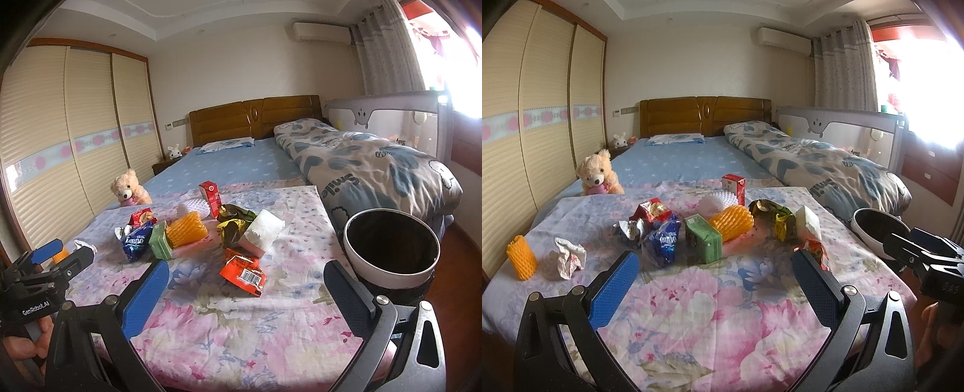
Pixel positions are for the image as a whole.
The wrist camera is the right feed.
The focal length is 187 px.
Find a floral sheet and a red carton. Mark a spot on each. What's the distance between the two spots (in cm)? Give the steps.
Floral sheet: at (711, 316), depth ≈ 20.0 cm
Red carton: at (734, 187), depth ≈ 41.7 cm
Difference in the image plane ≈ 18.0 cm
Depth difference = 41.7 - 20.0 = 21.7 cm
Distance = sqrt(difference in the image plane^2 + depth difference^2) = sqrt(18.0^2 + 21.7^2) = 28.2 cm
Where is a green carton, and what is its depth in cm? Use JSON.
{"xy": [704, 238], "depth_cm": 28.0}
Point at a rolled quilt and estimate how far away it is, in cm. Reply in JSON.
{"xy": [822, 168], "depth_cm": 72.9}
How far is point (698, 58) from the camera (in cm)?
198.7
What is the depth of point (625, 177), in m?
0.960
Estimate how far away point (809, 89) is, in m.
2.165
